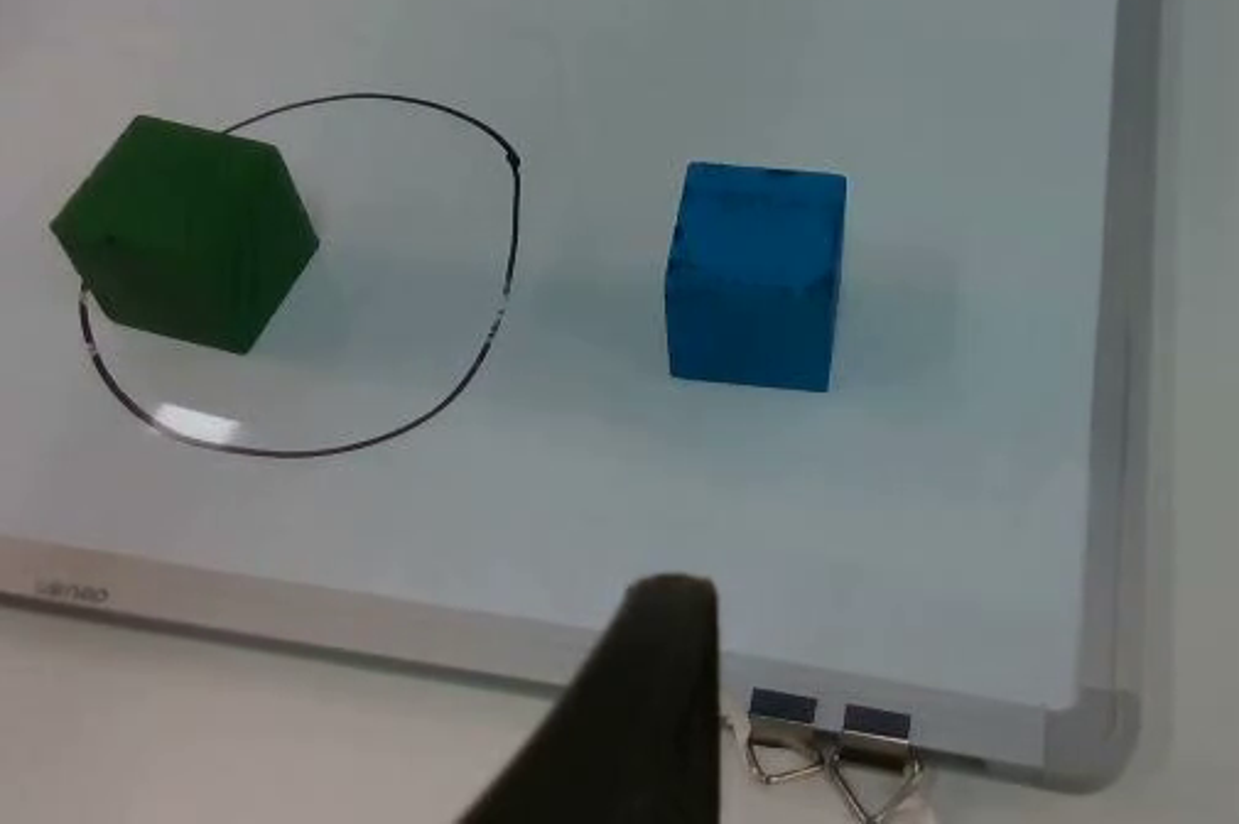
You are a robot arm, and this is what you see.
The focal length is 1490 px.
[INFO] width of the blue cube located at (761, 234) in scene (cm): 5.0
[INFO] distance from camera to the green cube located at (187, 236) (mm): 448
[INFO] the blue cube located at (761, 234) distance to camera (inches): 17.5
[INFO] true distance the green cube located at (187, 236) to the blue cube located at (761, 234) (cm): 17.1
